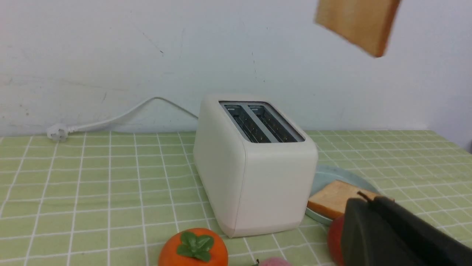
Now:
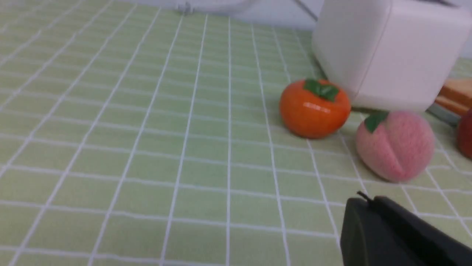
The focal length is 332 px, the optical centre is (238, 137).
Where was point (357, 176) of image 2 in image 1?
out of view
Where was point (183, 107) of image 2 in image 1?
out of view
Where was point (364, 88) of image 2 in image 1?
[239, 225]
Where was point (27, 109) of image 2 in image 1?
out of view
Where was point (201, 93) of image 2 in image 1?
[76, 258]
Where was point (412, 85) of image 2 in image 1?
[281, 211]
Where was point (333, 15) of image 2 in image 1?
[204, 144]
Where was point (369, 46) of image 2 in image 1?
[234, 191]
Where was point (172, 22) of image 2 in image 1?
[45, 153]
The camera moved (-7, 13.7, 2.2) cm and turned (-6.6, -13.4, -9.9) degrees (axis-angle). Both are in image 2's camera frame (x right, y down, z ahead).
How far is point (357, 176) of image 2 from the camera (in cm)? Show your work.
In image 1: out of view, so can't triangulate
Depth ≈ 36.6 cm
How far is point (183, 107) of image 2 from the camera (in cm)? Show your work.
In image 1: out of view, so can't triangulate
Depth ≈ 42.1 cm
